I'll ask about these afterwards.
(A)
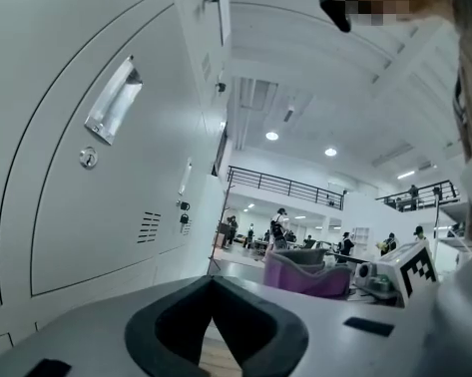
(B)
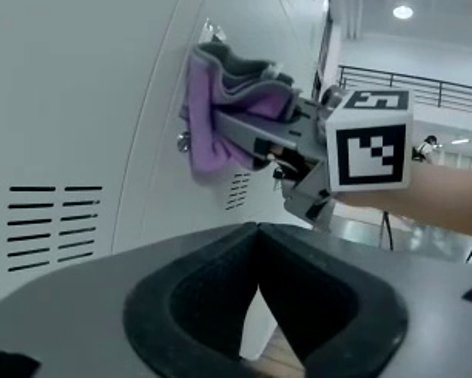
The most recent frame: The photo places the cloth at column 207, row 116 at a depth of two hundred twenty-seven millimetres.
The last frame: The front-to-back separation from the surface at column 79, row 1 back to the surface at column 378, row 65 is four thousand nine hundred nineteen millimetres.
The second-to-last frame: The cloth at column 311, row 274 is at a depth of one hundred sixty-two millimetres.
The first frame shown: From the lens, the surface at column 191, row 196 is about four hundred ninety-three millimetres away.
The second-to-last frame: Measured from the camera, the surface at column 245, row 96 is four thousand five hundred twelve millimetres away.
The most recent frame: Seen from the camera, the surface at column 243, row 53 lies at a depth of two hundred seventy-one millimetres.
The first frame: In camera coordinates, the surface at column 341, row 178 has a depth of six thousand four hundred twenty-four millimetres.
